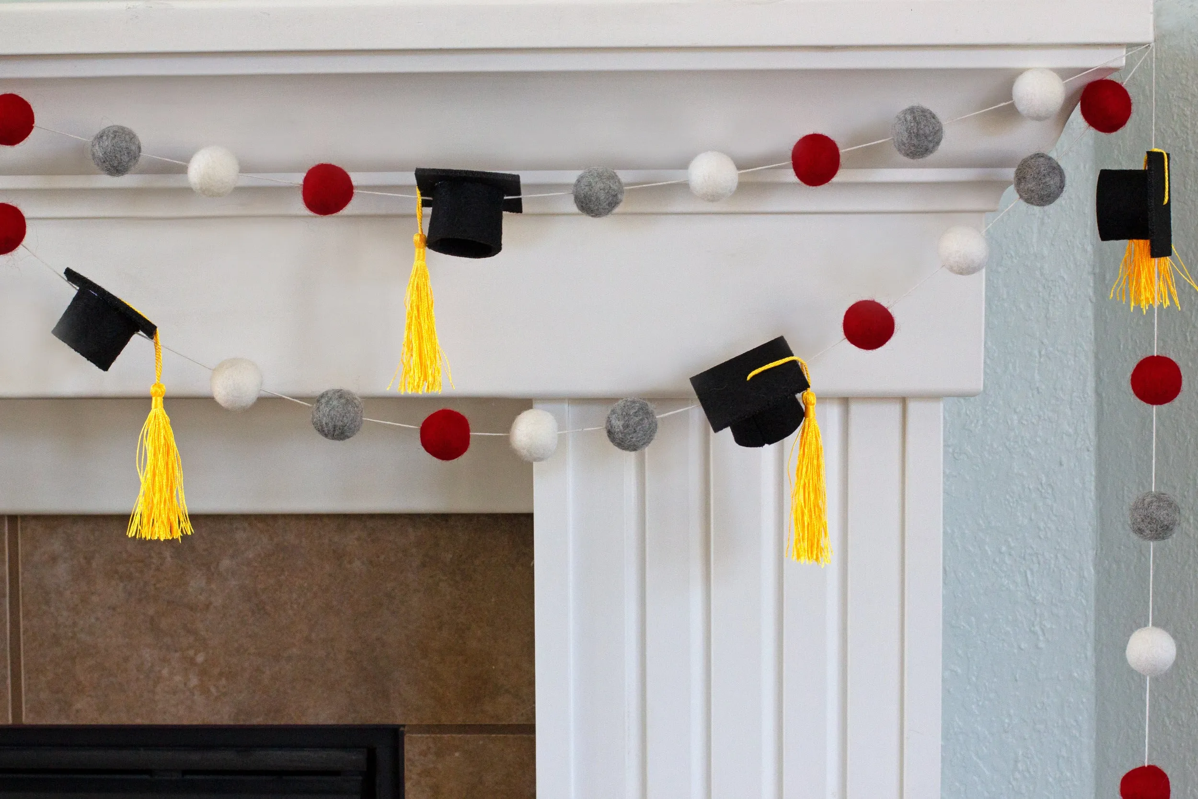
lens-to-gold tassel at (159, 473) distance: 63.5 centimeters
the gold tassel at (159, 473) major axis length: 10.0 centimeters
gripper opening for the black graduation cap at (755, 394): 5.1 centimeters
